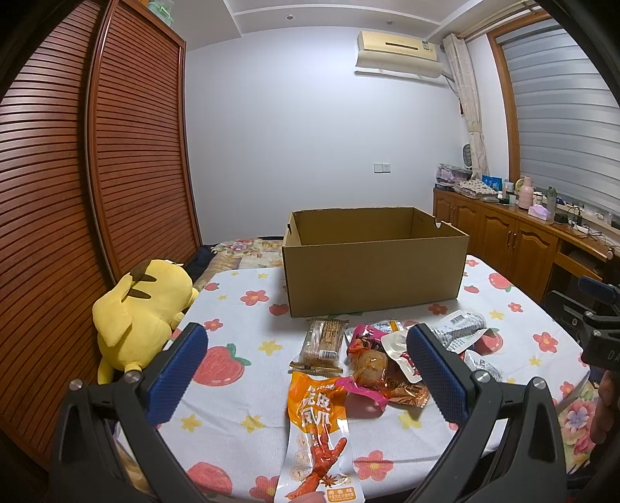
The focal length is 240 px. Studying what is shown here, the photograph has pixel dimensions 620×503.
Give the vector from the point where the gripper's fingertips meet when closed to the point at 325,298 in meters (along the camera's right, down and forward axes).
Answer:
(0.026, 0.029, 0.228)

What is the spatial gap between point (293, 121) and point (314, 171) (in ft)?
1.676

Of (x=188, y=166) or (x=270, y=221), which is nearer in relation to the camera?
(x=188, y=166)

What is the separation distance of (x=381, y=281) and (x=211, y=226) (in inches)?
86.48

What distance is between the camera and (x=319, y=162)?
204.8 cm

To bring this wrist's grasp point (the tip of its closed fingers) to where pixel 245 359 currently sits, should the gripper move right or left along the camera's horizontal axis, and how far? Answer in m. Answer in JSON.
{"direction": "left", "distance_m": 0.083}

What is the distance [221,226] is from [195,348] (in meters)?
2.325

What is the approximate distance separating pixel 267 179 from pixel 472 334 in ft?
6.877

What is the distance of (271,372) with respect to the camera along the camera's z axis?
0.266 meters

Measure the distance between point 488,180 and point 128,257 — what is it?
8.195 ft

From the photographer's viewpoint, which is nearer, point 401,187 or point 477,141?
point 477,141

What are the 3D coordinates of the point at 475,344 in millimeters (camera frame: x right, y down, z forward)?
(241, 126, 263)

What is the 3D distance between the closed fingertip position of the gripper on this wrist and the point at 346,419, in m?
0.153

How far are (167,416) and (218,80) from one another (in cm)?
248.4

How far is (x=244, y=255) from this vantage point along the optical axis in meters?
1.284

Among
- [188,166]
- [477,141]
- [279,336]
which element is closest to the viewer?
[279,336]

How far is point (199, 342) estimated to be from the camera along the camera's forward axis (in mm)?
96

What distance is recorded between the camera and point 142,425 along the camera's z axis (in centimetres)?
4.0

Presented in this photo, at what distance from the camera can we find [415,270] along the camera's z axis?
0.342 metres

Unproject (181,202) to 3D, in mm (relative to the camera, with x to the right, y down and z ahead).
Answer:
(-658, -281, 1093)

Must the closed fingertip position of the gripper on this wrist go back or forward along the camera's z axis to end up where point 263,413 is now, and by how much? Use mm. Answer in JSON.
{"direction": "forward", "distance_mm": 79}

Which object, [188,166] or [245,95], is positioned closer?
[188,166]

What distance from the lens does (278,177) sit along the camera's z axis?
208.4cm

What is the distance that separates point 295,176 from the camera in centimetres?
209.0

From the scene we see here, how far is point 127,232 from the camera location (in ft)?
2.156

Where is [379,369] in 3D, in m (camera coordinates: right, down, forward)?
(0.075, 0.119, 0.222)

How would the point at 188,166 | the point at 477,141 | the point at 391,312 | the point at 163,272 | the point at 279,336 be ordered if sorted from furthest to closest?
the point at 477,141 → the point at 188,166 → the point at 163,272 → the point at 391,312 → the point at 279,336
